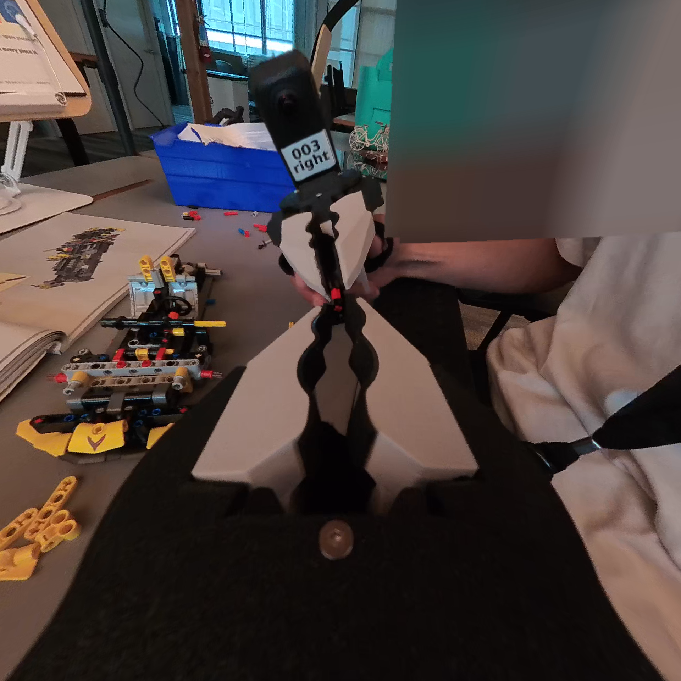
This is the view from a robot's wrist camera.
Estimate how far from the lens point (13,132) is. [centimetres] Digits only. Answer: 39.8
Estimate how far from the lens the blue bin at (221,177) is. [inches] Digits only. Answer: 18.9
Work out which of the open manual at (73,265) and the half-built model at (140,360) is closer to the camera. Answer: half-built model
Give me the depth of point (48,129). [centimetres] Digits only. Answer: 310.3
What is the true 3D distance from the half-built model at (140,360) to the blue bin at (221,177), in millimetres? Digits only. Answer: 392
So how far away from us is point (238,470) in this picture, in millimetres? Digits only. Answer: 64
